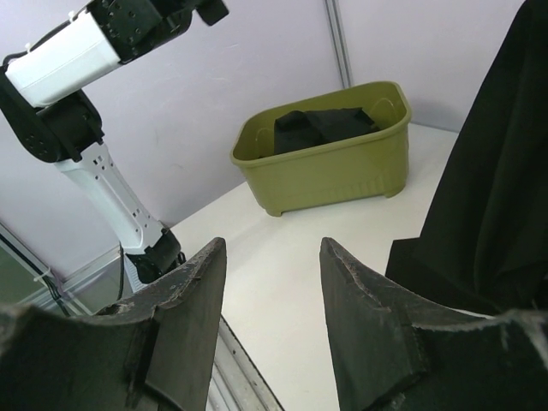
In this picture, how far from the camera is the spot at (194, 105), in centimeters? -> Roughly 88 cm.
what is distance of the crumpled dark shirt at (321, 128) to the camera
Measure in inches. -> Approximately 26 in.
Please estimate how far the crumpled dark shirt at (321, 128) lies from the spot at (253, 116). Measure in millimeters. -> Roughly 265 mm.
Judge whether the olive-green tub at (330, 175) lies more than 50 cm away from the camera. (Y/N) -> Y.
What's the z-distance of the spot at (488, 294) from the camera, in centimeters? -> The spot at (488, 294) sits about 37 cm away.
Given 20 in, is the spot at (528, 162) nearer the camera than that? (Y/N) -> Y.
